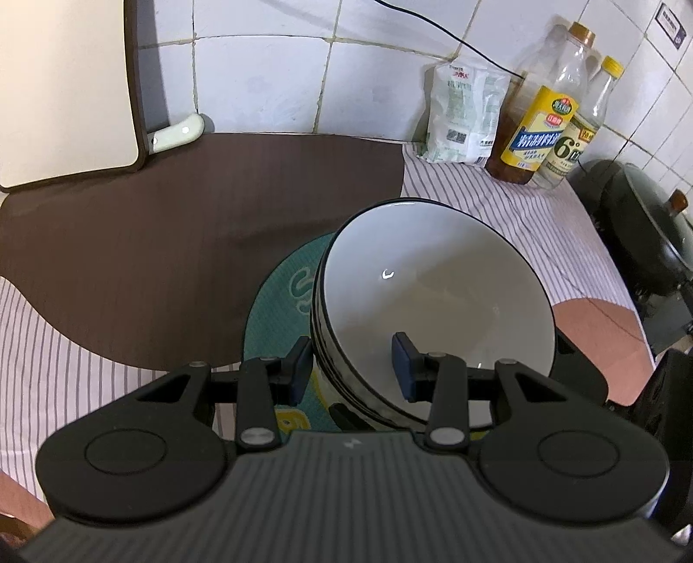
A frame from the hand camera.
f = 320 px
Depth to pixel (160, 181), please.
It's roughly 29.9 centimeters from the lens.
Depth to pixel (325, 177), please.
It's roughly 34.7 centimeters from the lens.
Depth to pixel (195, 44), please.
It's roughly 25.7 centimeters from the lens.
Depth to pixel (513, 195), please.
It's roughly 40.9 centimeters from the lens.
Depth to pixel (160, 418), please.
It's roughly 6.1 centimeters from the lens.
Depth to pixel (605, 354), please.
It's roughly 30.6 centimeters from the lens.
